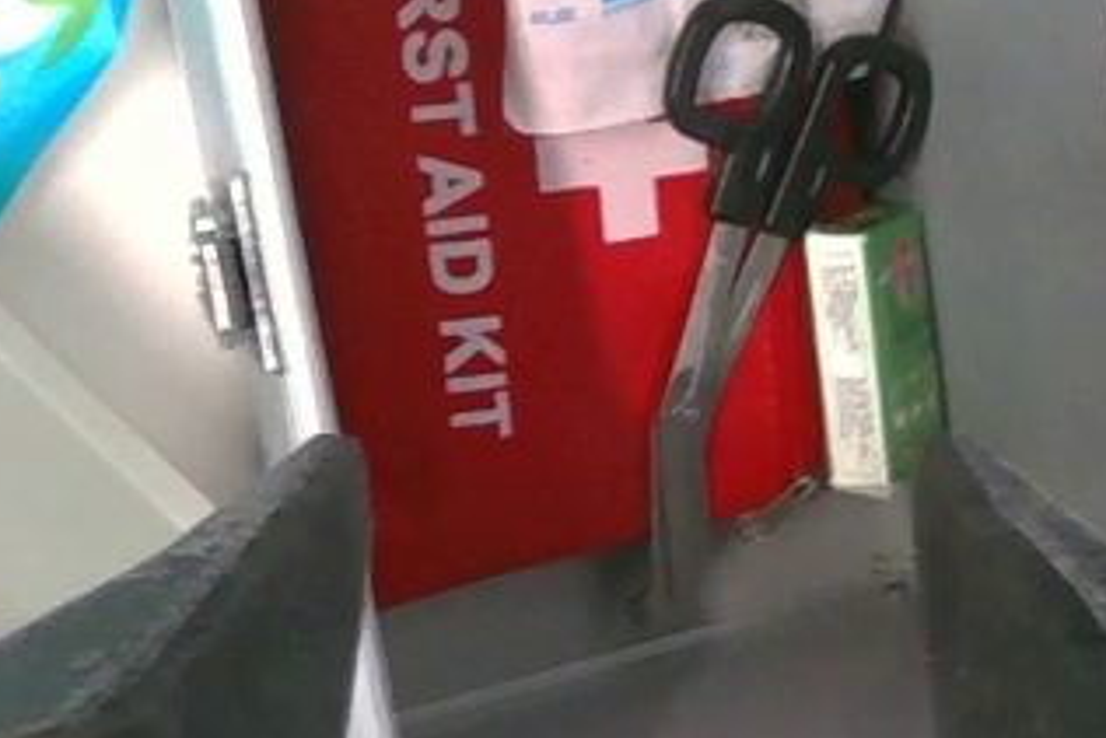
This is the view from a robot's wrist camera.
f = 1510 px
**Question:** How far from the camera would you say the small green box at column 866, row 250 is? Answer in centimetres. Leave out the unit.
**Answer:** 32.1

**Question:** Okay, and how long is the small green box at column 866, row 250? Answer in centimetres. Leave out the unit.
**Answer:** 6.0

